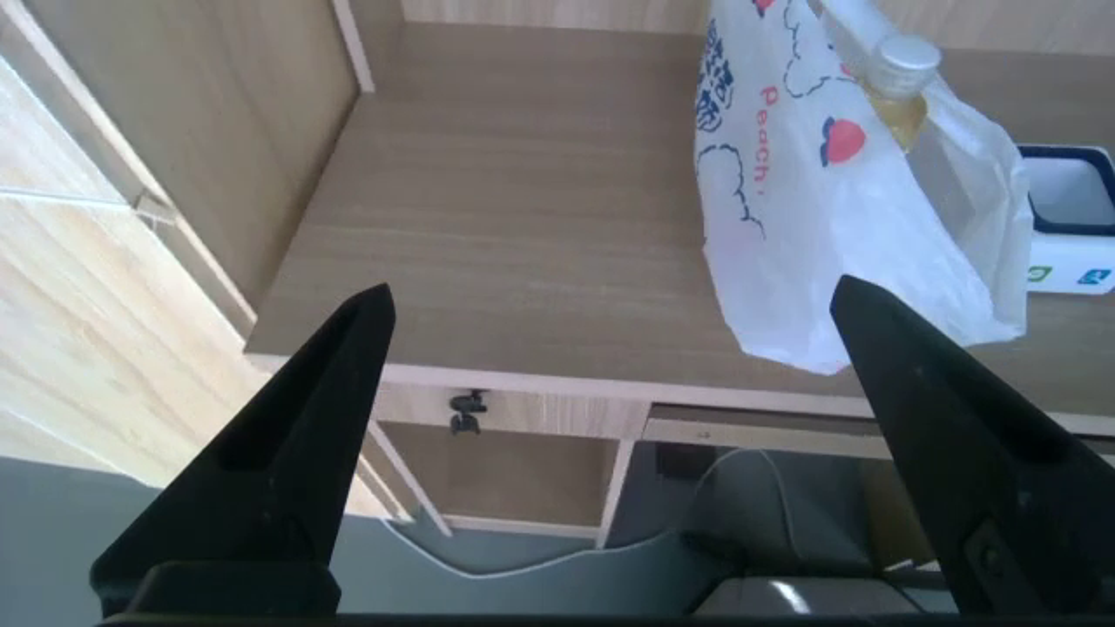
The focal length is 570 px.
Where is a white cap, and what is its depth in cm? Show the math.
Location: (903, 63)
Edges: (887, 96), (916, 36)
Size in the image = √((916 − 887)² + (96 − 36)²) = 67 px
True size ≈ 4.1 cm
Depth = focal length × true size ÷ size in the image = 570 × 4.1 ÷ 67 = 34.9 cm
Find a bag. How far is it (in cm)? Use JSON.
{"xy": [819, 202], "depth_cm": 34.7}
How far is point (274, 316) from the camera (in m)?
0.46
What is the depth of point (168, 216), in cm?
39.2
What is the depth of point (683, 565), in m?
1.01
